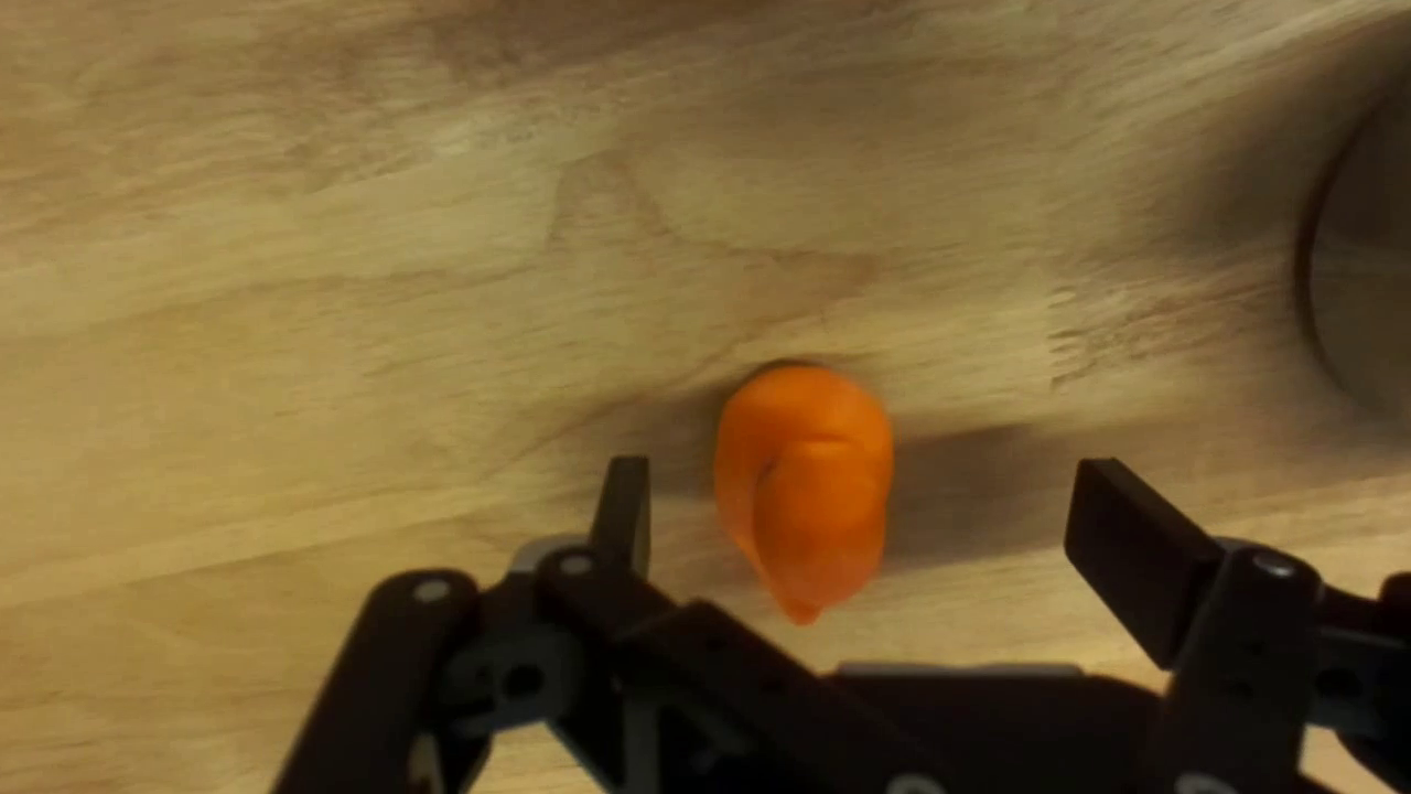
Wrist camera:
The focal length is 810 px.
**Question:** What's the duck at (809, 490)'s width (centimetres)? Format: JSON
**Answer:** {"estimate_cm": 3.3}

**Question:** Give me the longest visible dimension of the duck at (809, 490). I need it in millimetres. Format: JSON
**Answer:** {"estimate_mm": 49}

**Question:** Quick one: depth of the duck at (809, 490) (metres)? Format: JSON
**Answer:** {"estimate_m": 0.141}

